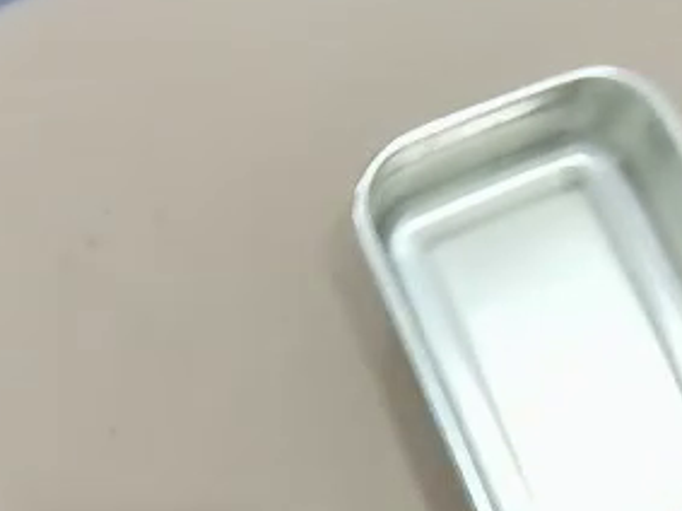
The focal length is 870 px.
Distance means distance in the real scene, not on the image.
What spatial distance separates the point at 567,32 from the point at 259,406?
22.2 cm

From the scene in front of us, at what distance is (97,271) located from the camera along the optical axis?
0.379 m

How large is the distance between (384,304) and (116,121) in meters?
0.153

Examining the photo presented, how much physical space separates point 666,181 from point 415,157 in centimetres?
10.8

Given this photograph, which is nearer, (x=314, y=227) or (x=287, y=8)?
(x=314, y=227)

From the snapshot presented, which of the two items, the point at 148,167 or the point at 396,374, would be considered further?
the point at 148,167

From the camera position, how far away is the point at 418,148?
0.340 meters

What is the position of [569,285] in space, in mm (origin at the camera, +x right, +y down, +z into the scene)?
(97, 11, 361)

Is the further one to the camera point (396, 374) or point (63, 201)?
point (63, 201)

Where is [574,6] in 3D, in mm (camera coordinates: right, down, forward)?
(113, -120, 400)

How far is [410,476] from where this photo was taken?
34.3 cm

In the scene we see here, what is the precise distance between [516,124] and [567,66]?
61 millimetres

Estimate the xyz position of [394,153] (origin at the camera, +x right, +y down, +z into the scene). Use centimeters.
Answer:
(2.1, -3.9, 33.0)

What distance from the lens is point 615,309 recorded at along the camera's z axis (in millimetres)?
357

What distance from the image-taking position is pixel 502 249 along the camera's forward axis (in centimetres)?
36.7

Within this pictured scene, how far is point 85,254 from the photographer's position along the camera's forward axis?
1.254 ft

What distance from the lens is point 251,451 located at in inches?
13.81

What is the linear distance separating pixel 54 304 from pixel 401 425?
162 mm

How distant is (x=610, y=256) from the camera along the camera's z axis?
36.3 centimetres

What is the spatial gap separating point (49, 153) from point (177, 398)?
0.137m

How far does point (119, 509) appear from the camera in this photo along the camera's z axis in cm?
34.7
